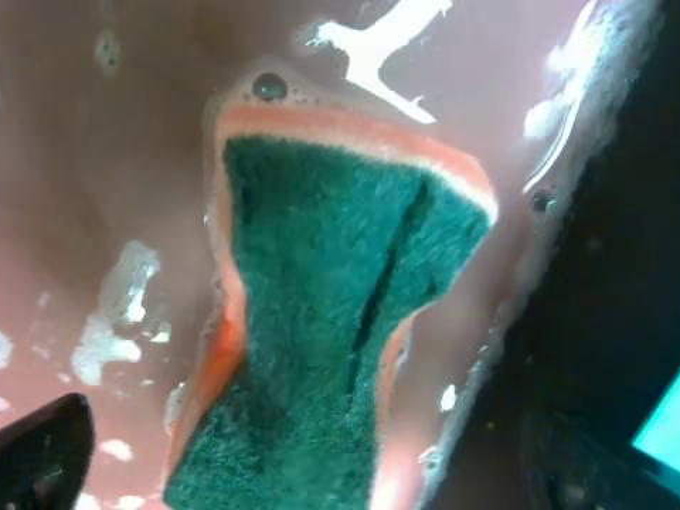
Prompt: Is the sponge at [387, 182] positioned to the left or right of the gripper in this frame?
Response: Right, I think.

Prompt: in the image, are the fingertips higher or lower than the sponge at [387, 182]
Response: In the image, the fingertips appear lower than the sponge at [387, 182].

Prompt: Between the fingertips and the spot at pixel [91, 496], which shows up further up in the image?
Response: In the image, the fingertips appear further up.

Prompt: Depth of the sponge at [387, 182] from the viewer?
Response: Depth: 7.2 cm.

